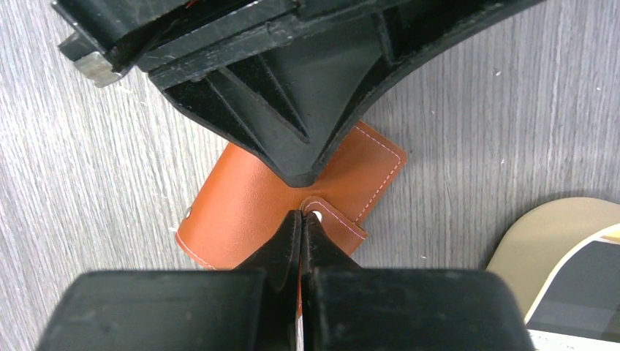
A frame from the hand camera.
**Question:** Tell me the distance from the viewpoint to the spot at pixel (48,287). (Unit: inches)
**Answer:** It's about 7.5in away.

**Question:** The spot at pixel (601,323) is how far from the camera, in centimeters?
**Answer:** Roughly 16.6cm.

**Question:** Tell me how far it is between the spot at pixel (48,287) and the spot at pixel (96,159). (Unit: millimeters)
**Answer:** They're about 89mm apart.

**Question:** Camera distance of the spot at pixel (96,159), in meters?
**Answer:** I'd estimate 0.170m.

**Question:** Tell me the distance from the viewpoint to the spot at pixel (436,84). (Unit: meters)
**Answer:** 0.155m, roughly.

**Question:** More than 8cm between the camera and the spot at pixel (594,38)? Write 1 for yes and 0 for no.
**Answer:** 1

